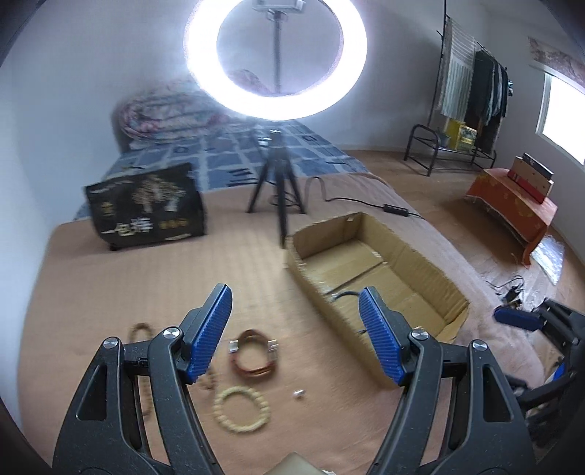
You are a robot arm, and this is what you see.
Check whether the cardboard box at pixel (420,270) lies at a greater depth than point (217,350). (Use null if it's out of view.) yep
Need to know the nearer one: point (310,356) or point (414,212). Reply in plain English. That's point (310,356).
